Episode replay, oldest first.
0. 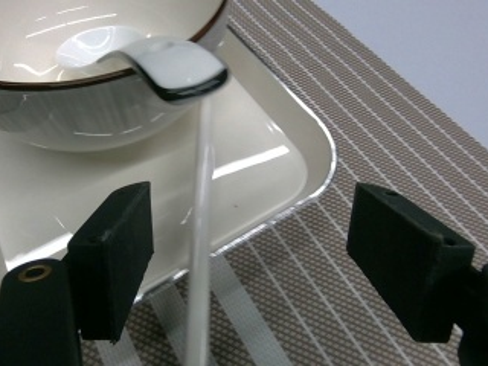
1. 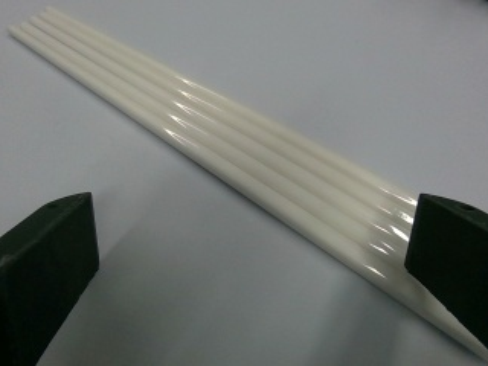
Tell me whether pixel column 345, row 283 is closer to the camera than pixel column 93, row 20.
Yes.

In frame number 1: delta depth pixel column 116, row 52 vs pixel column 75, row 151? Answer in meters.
0.022

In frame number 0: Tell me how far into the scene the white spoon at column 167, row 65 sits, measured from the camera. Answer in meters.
0.075

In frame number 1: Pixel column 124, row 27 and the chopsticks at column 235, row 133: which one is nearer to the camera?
chopsticks at column 235, row 133

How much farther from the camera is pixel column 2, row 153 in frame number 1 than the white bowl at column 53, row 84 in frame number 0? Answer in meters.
0.024

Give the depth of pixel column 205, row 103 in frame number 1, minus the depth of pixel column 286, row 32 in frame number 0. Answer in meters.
-0.089

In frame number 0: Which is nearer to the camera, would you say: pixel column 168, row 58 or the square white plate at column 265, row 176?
pixel column 168, row 58

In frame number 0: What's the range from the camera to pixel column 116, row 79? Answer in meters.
0.090

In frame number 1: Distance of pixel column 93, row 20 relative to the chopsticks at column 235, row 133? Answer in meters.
0.090

